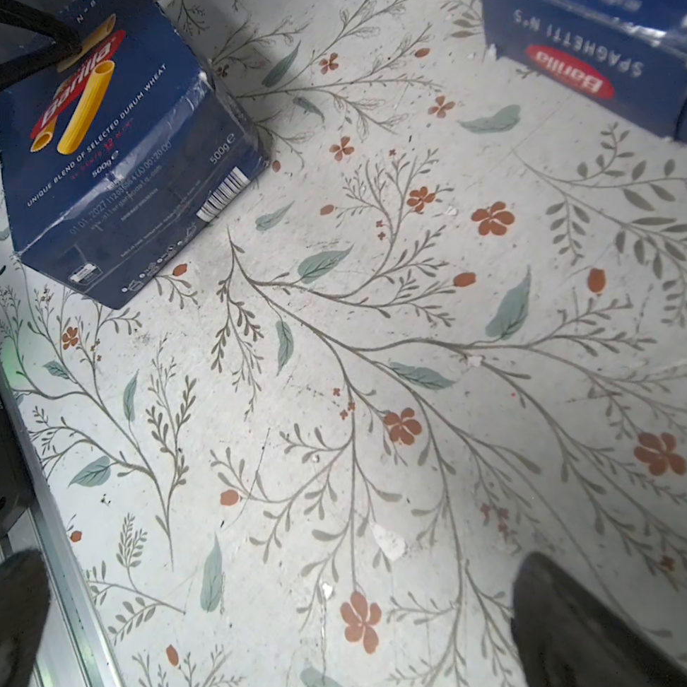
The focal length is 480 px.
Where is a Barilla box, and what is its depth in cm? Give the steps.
Pixel: (127, 146)
Endpoints: (11, 232), (194, 55)
Size in pixels = √((194 − 11)² + (232 − 55)²) = 255 px
True size ≈ 13.4 cm
Depth = focal length × true size / size in pixels = 480 × 13.4 / 255 = 25.2 cm
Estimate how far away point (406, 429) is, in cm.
20.4
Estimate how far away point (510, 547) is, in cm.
17.5
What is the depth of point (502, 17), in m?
0.144
